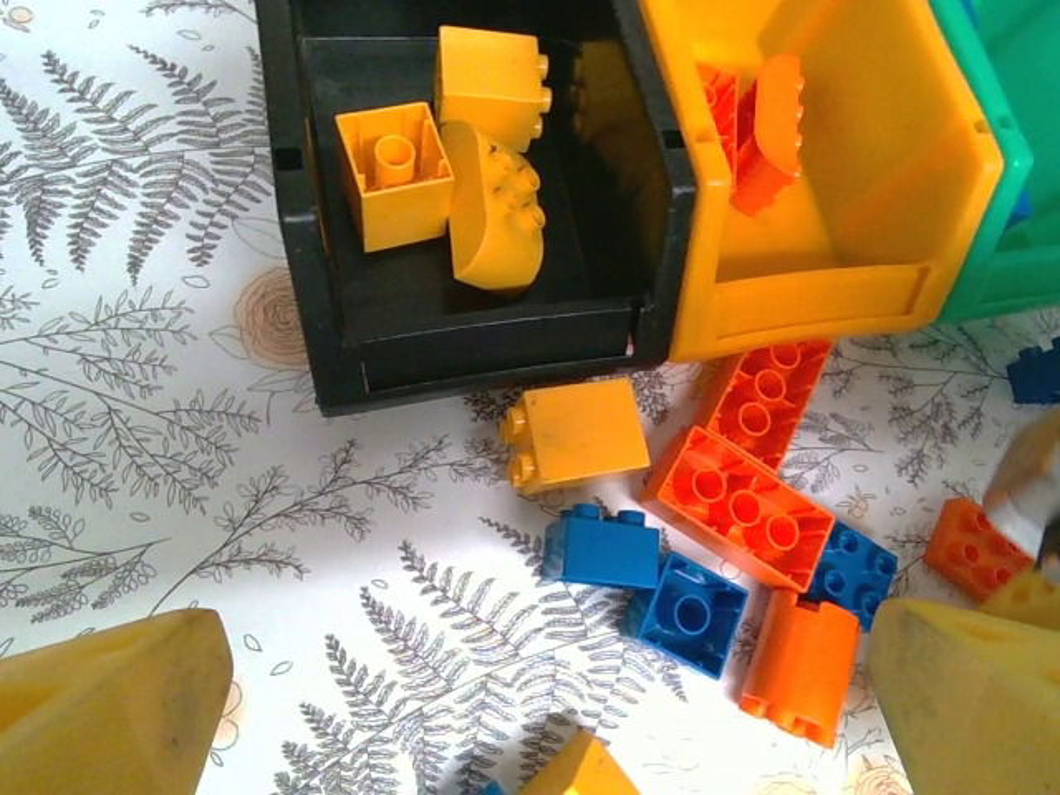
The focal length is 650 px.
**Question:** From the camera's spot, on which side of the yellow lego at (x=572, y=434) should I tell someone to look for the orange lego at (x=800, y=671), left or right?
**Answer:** Right

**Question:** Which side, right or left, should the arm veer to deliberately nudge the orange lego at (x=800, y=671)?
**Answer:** Right

